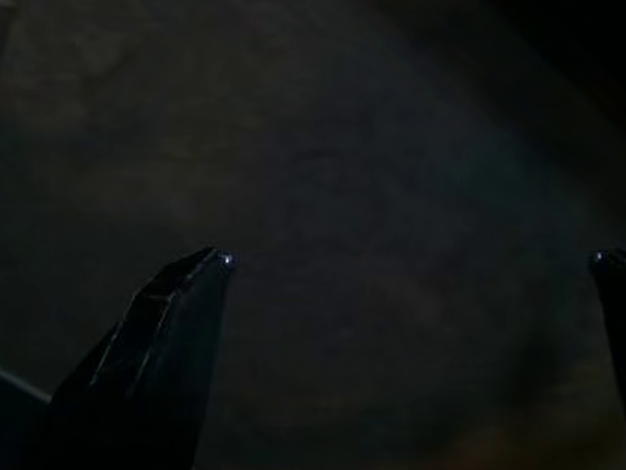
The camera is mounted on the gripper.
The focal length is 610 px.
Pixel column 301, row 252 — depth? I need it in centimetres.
45.1 centimetres
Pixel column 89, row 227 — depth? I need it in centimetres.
50.3 centimetres
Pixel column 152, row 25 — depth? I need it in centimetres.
35.6 centimetres
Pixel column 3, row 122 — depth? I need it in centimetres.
45.0 centimetres
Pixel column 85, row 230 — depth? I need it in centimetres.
50.9 centimetres
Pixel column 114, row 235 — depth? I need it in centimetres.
50.1 centimetres
